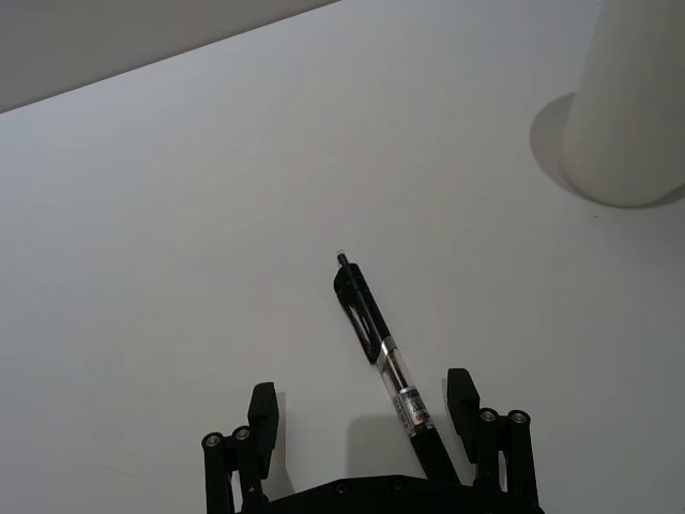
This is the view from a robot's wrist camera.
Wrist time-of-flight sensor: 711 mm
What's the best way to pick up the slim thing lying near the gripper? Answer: Gently grip the middle of its barrel.
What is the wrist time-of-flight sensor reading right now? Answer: The wrist time-of-flight sensor reads 711 mm.
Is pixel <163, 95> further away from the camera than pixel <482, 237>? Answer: yes
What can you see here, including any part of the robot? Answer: I can see a black and clear pen, part of a smooth whitish rounded object, and the black gripper jaws over a pale surface.
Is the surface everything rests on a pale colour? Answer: Yes, the surface is a pale, whitish colour.
